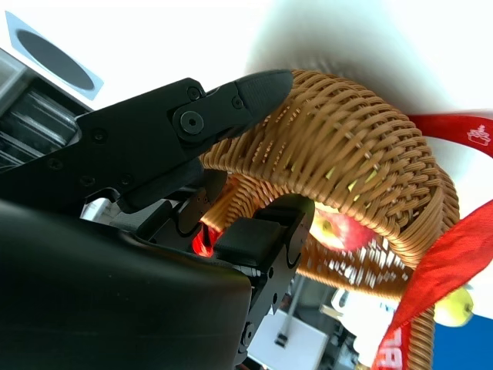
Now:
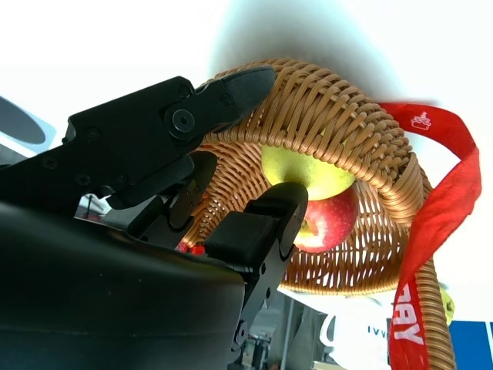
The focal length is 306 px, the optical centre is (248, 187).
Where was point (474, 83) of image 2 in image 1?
out of view
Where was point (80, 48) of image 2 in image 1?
out of view
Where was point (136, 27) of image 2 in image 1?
out of view
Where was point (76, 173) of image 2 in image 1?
on the gripper
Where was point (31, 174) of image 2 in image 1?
on the gripper
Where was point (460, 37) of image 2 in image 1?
out of view
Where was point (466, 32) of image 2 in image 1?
out of view
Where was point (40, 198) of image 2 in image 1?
on the gripper
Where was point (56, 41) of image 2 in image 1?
out of view
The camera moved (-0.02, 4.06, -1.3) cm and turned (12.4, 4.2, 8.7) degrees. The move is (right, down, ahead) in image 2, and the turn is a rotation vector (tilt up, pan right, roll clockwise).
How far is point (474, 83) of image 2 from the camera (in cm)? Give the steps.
Match in image 1: out of view, so can't triangulate
Depth ≈ 17.8 cm
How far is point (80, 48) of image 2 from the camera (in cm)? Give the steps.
Match in image 1: out of view, so can't triangulate
Depth ≈ 22.4 cm
